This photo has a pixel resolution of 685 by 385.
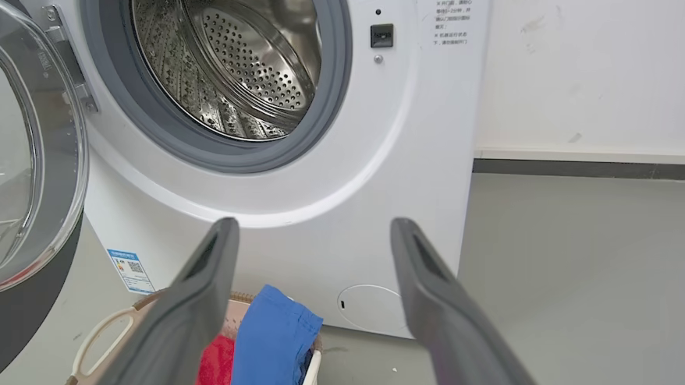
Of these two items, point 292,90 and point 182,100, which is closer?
point 182,100

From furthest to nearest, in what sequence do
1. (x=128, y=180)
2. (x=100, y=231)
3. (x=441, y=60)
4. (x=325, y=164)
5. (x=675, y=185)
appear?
(x=675, y=185), (x=100, y=231), (x=128, y=180), (x=325, y=164), (x=441, y=60)

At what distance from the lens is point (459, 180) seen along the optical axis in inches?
17.40

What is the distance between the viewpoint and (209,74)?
33.05 inches

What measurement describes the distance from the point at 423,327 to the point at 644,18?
101.8cm

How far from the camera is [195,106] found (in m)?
0.609

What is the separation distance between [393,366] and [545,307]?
0.296 m

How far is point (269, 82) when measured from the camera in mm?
835

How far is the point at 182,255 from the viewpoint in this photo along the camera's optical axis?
0.624 meters

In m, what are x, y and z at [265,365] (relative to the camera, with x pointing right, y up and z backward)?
(-0.089, -0.200, -0.432)

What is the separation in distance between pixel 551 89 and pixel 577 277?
44.0cm

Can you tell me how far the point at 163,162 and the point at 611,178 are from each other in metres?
1.037

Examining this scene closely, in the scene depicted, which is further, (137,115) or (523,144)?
(523,144)

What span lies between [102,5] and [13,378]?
2.144ft

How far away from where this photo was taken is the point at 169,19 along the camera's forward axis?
74.7cm

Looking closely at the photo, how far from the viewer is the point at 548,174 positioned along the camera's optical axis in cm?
104.4

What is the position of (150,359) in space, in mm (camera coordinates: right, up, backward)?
(-34, -30, -65)

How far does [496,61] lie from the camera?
92.1cm

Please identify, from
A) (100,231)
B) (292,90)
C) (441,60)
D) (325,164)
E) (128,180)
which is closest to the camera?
(441,60)

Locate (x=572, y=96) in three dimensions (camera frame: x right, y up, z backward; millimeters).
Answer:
(523, 220, -930)

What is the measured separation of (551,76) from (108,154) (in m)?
0.924

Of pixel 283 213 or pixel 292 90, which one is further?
pixel 292 90

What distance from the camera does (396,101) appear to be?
1.394 ft
